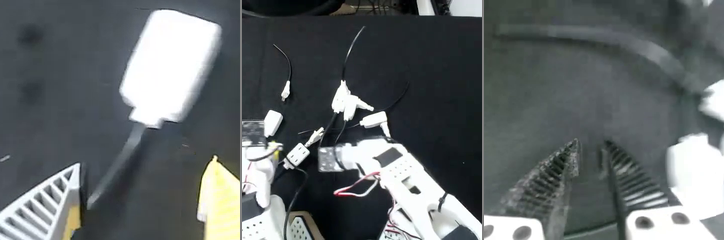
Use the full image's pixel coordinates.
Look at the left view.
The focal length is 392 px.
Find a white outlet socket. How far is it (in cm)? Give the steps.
Location: (169, 68)
Opposite edges: (143, 123), (191, 15)
Apparent size = sqrt((191 - 143)^2 + (123 - 15)^2) = 118 px
Real size ≈ 5.6 cm
Distance from the camera = focal length * real size / apparent size = 392 * 5.6 / 118 = 18.6 cm
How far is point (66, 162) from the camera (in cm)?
20.0
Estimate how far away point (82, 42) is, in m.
0.219
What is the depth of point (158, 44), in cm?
18.5
